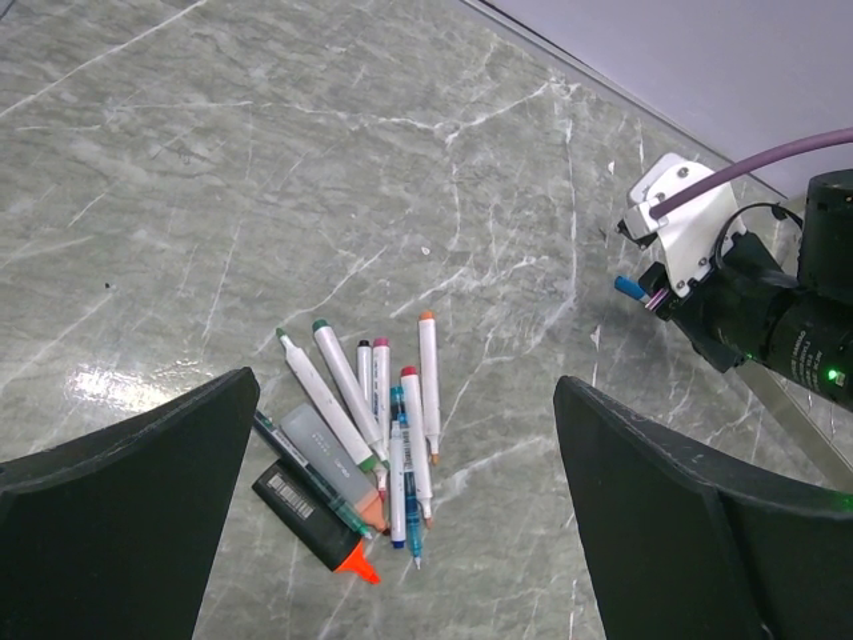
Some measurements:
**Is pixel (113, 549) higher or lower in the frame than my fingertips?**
lower

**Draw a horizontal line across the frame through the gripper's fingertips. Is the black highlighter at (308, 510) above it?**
no

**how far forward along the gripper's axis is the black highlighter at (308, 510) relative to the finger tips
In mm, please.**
33 mm

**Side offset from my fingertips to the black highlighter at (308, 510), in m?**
left 0.066 m

